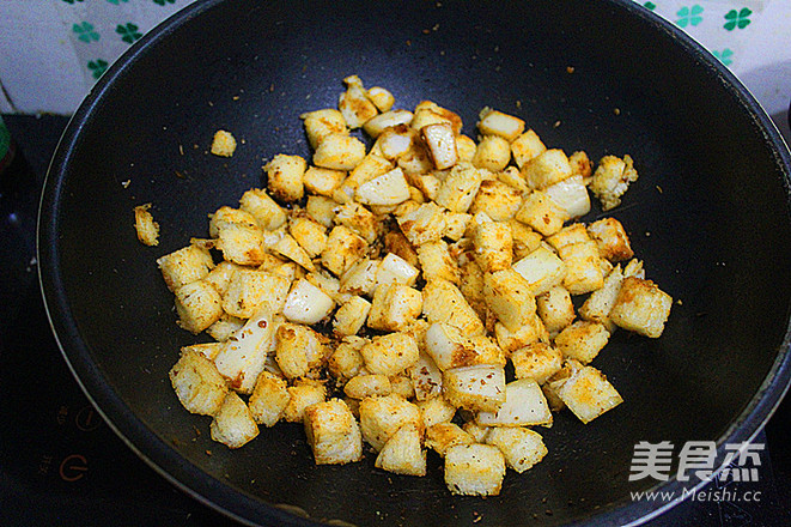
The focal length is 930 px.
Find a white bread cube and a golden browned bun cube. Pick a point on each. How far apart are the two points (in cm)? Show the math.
White bread cube: at (247, 352), depth ~ 33.7 cm
Golden browned bun cube: at (519, 406), depth ~ 33.4 cm
Difference across the image ~ 10.0 cm
Depth difference = 33.7 - 33.4 = 0.3 cm
Total distance = sqrt(difference across the image**2 + depth difference**2) = sqrt(10.0**2 + 0.3**2) = 10.0 cm
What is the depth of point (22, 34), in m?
0.402
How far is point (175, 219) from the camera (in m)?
0.366
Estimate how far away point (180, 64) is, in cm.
35.7
